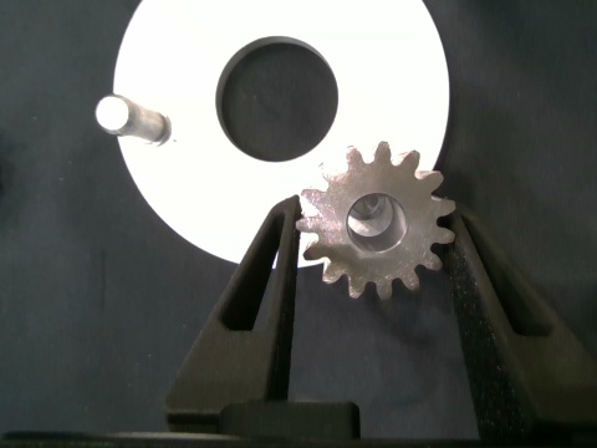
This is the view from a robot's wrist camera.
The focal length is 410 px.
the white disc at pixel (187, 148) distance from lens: 16.9cm
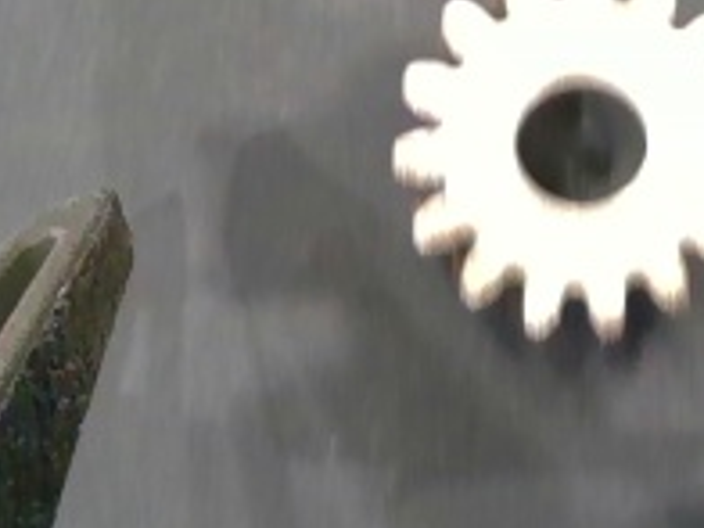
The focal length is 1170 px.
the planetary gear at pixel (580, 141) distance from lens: 15.3cm
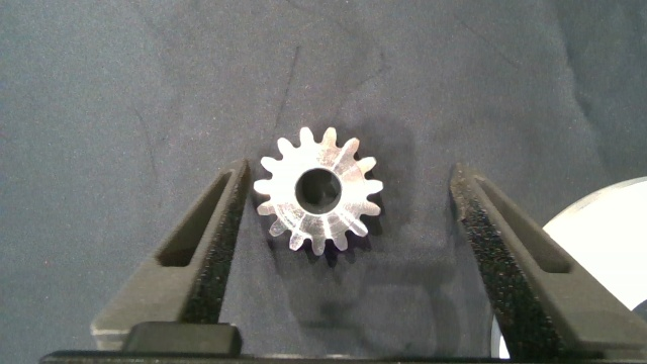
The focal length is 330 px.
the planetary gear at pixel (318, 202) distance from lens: 12.8cm
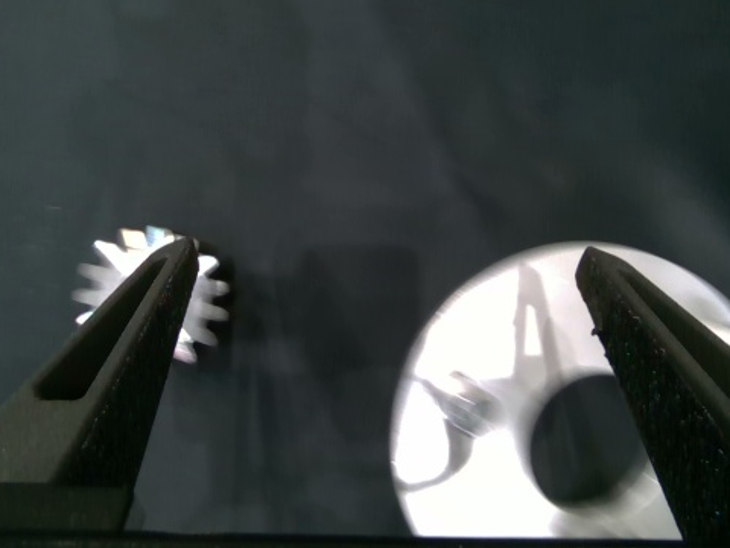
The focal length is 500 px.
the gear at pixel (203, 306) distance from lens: 15.7cm
